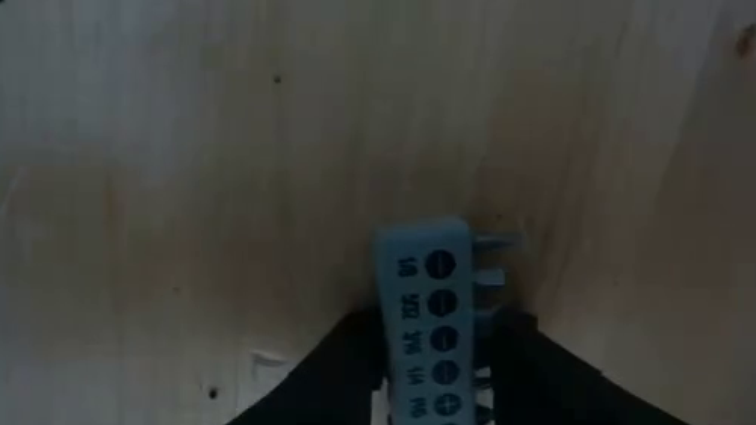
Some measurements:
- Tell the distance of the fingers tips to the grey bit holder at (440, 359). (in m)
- 0.013 m
